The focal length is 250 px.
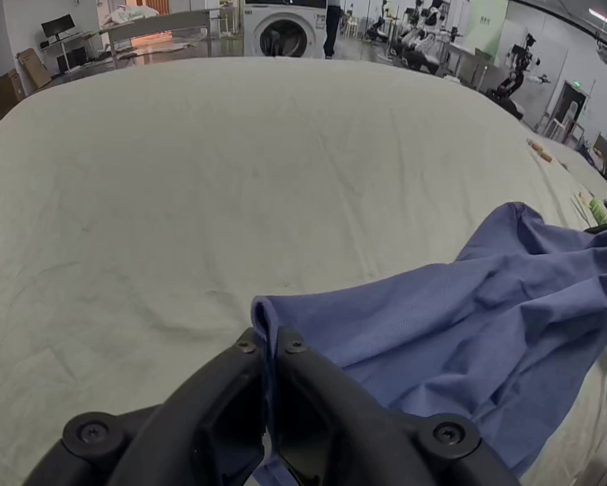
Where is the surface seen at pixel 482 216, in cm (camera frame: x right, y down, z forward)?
(23.8, -2.9, 28.2)

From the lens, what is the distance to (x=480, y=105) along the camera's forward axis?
27.44 inches

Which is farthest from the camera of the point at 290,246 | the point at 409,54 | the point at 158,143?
the point at 409,54

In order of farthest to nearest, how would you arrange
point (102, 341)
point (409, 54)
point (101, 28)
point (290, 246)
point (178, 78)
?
point (409, 54) > point (101, 28) > point (178, 78) > point (290, 246) > point (102, 341)

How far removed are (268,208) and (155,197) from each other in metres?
0.120

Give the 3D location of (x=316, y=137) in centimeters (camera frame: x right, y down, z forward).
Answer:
(2.1, -14.7, 33.3)

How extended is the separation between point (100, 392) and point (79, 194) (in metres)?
0.226

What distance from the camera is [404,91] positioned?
56.9 cm

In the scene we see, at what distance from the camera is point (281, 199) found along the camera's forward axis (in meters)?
0.248

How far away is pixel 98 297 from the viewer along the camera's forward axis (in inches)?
6.05

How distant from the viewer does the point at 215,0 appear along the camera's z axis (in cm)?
392.5

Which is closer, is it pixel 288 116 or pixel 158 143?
pixel 158 143

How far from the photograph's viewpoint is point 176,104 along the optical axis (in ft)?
1.198

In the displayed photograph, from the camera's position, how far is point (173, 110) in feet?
1.144

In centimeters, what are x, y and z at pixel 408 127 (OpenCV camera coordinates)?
(19.7, -20.5, 40.7)

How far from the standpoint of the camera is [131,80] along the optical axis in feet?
1.510

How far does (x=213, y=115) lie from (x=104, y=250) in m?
0.273

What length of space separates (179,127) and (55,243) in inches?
9.35

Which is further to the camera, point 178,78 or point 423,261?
point 178,78

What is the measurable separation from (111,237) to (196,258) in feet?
0.298

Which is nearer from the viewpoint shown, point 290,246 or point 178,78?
point 290,246

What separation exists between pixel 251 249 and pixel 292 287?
1.87 inches

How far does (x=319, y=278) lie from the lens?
0.657ft
